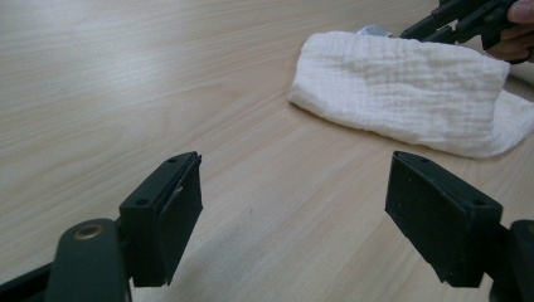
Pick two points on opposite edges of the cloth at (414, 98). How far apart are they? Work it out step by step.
True size ≈ 8.4 cm
Endpoints: (404, 142), (428, 43)
Size in pixels = √((428 - 404)² + (142 - 43)²) = 102 px
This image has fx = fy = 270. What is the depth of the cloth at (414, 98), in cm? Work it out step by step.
Distance = focal length × true size / size in pixels = 270 × 8.4 / 102 = 22.2 cm
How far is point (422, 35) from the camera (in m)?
0.311
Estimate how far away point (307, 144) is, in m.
0.195
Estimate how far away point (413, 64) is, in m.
0.222
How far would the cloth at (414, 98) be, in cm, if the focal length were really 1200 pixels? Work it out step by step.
Distance = focal length × true size / size in pixels = 1200 × 8.4 / 102 = 98.8 cm
